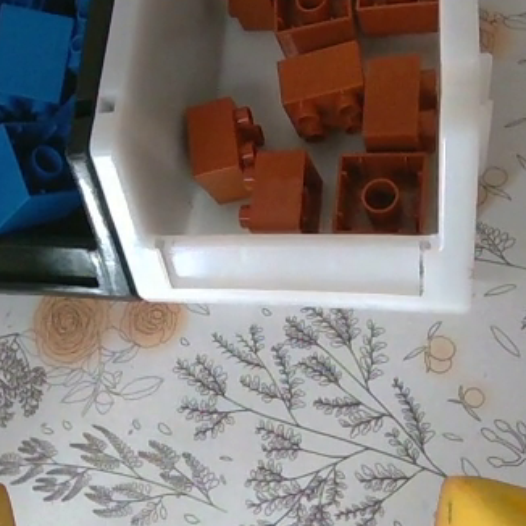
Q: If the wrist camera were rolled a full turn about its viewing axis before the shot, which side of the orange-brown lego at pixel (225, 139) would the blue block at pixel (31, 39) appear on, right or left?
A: Left.
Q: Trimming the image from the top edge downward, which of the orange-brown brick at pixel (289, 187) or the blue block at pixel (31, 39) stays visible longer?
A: The orange-brown brick.
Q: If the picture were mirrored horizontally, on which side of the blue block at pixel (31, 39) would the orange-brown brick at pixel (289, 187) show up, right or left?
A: Left.
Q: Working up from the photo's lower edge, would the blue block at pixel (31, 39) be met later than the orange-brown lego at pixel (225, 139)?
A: Yes.
